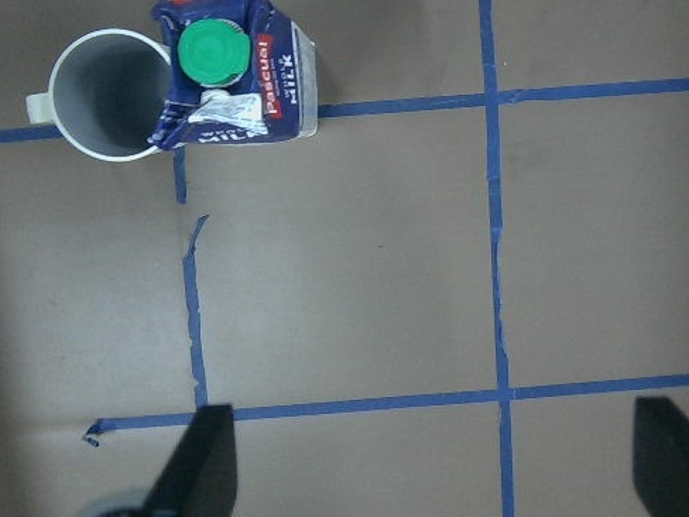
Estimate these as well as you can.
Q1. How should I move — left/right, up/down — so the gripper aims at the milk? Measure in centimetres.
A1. left 8.3 cm / up 9.0 cm

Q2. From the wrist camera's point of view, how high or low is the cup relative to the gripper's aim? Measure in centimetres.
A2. up 8.1 cm

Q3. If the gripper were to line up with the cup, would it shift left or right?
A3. left

